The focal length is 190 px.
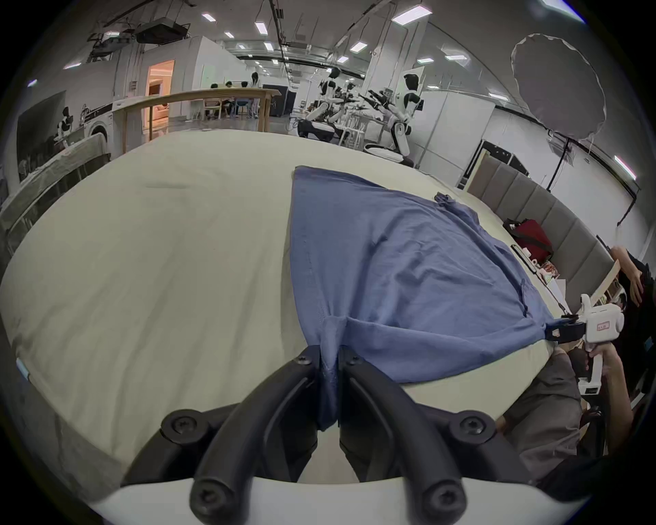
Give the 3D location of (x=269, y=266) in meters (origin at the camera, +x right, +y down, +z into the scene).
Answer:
(-0.061, 0.004, 0.195)

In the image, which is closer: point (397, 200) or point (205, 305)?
point (205, 305)

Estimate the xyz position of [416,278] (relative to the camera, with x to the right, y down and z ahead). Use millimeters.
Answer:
(107, 19, 220)

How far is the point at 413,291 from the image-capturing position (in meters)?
0.205

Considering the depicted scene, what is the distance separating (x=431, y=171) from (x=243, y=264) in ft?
11.707

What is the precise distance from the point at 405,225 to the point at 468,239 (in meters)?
0.233

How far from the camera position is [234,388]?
0.354 feet

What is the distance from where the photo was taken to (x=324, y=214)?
0.281 meters

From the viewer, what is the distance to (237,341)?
0.437 ft

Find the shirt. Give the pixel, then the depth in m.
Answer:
(407, 270), 0.225 m

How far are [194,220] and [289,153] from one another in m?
0.443

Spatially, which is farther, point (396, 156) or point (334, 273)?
point (396, 156)

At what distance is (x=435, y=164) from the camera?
105.23 inches

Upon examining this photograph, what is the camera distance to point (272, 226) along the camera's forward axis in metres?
0.243

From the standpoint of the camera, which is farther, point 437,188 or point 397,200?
point 437,188

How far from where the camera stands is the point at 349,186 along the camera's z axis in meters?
0.399

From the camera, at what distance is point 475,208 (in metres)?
0.796

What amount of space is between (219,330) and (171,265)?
0.314ft
